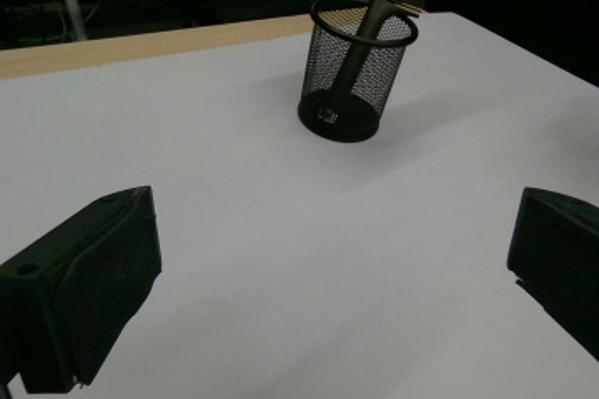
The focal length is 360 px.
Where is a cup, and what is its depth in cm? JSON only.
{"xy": [358, 77], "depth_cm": 29.3}
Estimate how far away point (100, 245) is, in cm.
6.7
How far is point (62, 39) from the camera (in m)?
1.53
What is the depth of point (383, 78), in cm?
30.2
